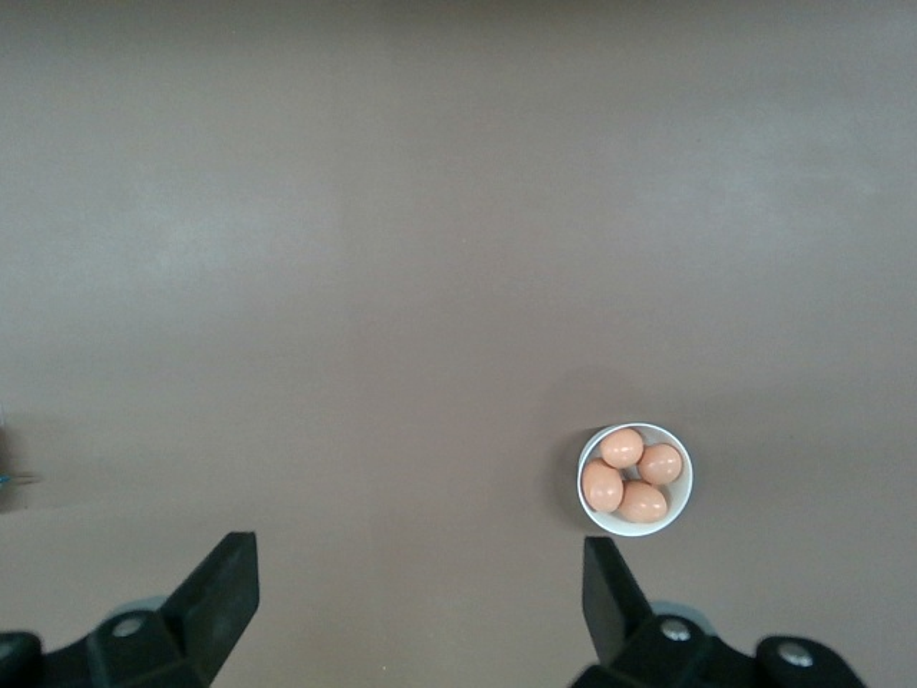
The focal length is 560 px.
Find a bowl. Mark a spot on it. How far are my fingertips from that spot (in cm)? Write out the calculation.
Where the fingertips would meet: pixel (425, 548), depth ~ 16.4 cm
Bowl: pixel (677, 493), depth ~ 57.0 cm
Forward = object depth - fingertip depth = 57.0 - 16.4 = 40.6 cm
Right of the fingertips ~ 23.3 cm
Down from the fingertips ~ 9.3 cm
Total distance = sqrt(forward**2 + right**2 + down**2) = sqrt(40.6**2 + 23.3**2 + 9.3**2) = 47.7 cm
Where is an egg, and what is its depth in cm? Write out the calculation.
Position in the image: (603, 486)
Edges: (602, 462), (602, 510)
Size in pixels = 510 - 462 = 48 px
Physical size ~ 4.8 cm
Distance from the camera = focal length * physical size / size in pixels = 560 * 4.8 / 48 = 56.0 cm
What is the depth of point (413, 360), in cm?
58.9
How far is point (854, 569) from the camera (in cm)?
62.4
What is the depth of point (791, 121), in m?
0.572
